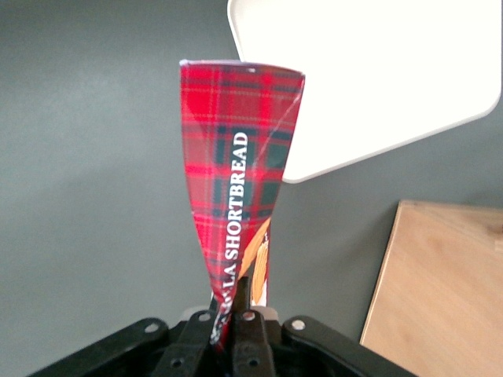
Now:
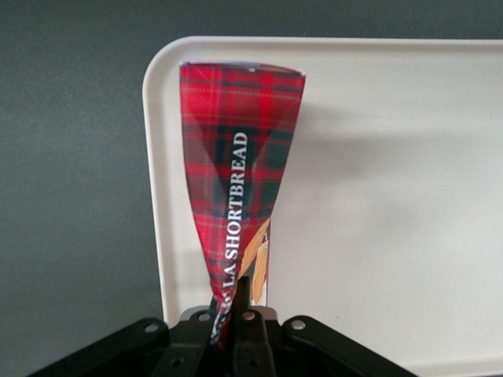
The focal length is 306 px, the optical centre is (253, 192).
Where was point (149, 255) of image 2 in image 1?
hidden
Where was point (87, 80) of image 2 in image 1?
[196, 22]
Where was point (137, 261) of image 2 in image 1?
hidden
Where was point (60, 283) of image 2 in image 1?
hidden
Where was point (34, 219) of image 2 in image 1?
hidden
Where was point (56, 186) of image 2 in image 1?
hidden
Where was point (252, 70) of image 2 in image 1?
moved
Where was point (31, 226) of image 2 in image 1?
hidden
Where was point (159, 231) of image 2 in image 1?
hidden
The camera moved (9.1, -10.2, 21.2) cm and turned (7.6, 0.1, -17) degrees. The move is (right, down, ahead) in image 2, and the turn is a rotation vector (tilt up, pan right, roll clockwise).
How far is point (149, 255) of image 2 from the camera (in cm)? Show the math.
Match in image 1: hidden, so can't triangulate
Estimated depth: about 22.3 cm
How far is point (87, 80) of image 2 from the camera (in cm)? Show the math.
Match in image 1: (196, 22)
Lens distortion: small
With the camera's turn undone = (196, 22) rotated by (-7.6, -0.1, 17) degrees = (242, 63)
Disparity in x = 242 - 87 = 155 px
Pixels from centre = 242 - 253 = -11 px
Depth = (focal length * move right - pixels from centre * move ahead) / disparity = (306 * 9.1 - (-11) * 21.2) / 155 = (2784.6 - (-233.2)) / 155 = 3017.8 / 155 = 19.5 cm
